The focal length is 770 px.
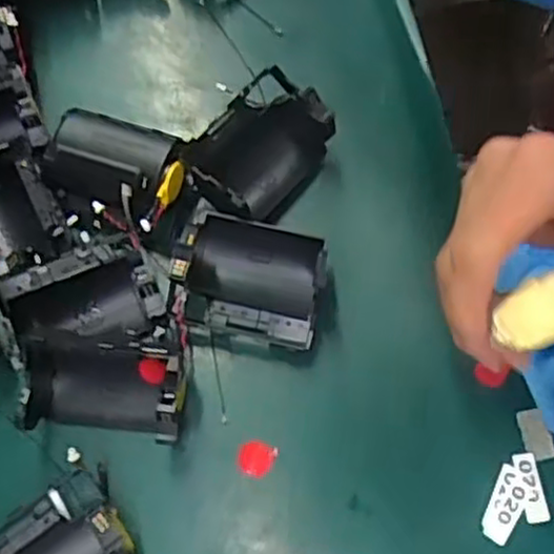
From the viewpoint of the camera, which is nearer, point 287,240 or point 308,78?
point 287,240

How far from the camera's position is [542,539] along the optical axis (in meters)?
0.353

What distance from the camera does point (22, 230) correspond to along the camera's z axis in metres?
0.399

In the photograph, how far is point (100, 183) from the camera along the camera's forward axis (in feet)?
1.265

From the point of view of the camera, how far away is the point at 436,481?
36.4 cm

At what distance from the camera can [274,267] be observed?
384 mm

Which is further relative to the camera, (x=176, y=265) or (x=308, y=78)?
(x=308, y=78)

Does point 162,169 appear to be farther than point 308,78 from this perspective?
No

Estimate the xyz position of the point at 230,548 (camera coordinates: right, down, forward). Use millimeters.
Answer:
(-21, 123, 357)

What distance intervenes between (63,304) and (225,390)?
9.0 cm

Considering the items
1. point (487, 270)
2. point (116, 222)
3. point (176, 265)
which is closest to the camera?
point (487, 270)

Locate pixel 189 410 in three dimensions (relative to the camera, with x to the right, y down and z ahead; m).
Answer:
(-0.042, 0.064, 0.376)

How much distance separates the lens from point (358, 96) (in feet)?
1.431

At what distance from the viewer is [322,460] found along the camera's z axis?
1.211 feet

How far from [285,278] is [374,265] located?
0.051m

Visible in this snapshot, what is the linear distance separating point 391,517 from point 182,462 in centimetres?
10.0

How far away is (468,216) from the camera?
31.5 cm

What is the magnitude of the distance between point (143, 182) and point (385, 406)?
16.0 cm

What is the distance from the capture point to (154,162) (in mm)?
375

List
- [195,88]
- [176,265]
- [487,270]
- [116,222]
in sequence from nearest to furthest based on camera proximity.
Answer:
[487,270]
[176,265]
[116,222]
[195,88]

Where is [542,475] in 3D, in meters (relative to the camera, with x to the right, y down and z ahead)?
(0.123, 0.092, 0.363)

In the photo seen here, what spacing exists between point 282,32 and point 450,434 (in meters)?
0.244

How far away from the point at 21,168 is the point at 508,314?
9.89 inches
